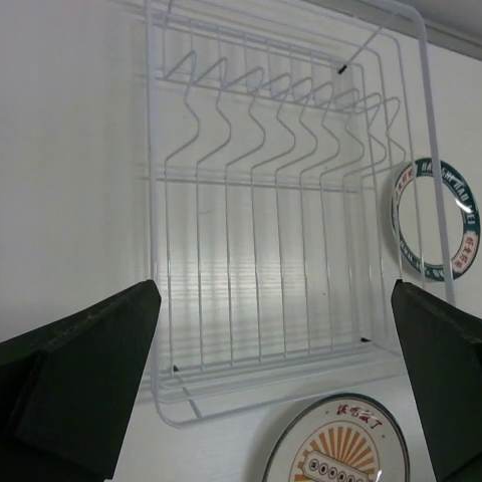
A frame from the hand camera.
To be in line with the sunburst plate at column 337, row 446, the fingertips should slide 6.2 cm to the right.
Seen from the camera, the sunburst plate lies at a depth of 45.5 cm.
To center on the rack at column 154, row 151, the arm must translate left.
Along the gripper's pointing direction, the rack lies ahead of the fingertips by 25.0 cm.
